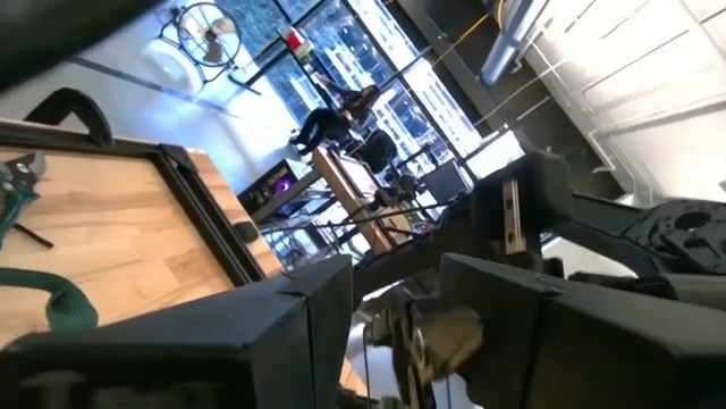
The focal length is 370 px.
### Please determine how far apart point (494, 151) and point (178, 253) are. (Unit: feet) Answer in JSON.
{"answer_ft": 14.7}

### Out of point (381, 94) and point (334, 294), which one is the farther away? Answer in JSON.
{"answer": "point (381, 94)"}

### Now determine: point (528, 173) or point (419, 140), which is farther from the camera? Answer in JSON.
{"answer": "point (419, 140)"}

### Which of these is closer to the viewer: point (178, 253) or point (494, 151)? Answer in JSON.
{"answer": "point (178, 253)"}

